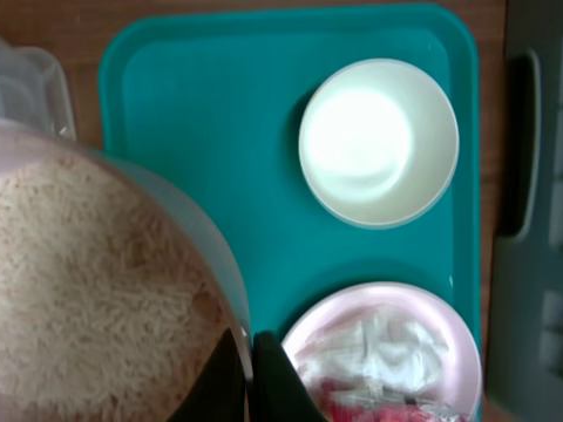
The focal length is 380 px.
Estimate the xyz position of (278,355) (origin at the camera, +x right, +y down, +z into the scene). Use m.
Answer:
(-0.001, 0.029, 0.077)

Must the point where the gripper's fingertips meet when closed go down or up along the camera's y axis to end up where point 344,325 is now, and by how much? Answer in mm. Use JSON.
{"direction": "down", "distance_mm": 61}

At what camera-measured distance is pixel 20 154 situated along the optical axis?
10.6cm

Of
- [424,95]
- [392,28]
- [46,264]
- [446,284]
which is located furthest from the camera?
[446,284]

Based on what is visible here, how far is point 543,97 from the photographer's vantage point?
30.6cm

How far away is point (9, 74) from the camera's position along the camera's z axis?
23.0 cm

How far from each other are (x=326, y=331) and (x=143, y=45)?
0.279 metres

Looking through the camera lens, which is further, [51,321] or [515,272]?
[515,272]

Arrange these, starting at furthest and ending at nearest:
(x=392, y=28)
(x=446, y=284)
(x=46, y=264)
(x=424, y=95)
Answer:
(x=446, y=284) → (x=392, y=28) → (x=424, y=95) → (x=46, y=264)

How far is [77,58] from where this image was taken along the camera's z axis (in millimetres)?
290

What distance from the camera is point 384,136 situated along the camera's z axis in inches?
12.78

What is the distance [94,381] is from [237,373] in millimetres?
83

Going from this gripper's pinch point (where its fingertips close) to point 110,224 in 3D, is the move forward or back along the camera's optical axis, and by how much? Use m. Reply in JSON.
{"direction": "forward", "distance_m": 0.025}

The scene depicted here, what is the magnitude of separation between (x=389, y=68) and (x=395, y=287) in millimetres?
173

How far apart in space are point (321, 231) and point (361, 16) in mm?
176

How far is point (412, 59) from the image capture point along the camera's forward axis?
32.6 centimetres

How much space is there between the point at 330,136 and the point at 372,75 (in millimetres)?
55

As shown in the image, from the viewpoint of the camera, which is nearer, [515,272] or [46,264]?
[46,264]

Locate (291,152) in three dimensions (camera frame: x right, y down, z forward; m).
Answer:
(0.008, -0.048, 0.319)

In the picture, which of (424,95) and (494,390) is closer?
(424,95)

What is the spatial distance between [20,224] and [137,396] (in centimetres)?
6.9

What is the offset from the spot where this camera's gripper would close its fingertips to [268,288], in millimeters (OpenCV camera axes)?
(-3, 33, 234)

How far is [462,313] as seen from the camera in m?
0.352

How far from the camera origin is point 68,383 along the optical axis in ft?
0.410

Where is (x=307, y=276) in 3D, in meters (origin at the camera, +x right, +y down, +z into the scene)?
(0.022, 0.056, 0.333)

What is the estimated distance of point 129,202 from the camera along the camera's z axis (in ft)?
0.384

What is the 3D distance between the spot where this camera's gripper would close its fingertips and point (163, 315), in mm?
41
